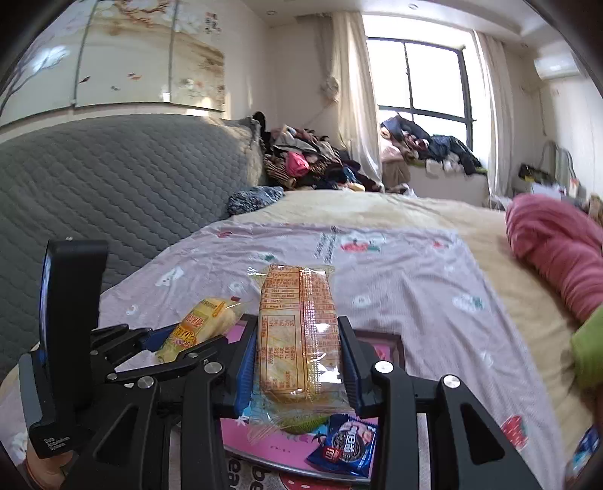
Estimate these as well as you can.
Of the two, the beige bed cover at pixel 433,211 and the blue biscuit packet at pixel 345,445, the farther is the beige bed cover.
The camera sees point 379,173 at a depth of two hundred fourteen centimetres.
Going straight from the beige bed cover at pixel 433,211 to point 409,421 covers one hundred twenty-two centimetres.
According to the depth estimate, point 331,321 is eleven centimetres from the camera.
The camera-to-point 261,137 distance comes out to one hundred sixty-eight centimetres.
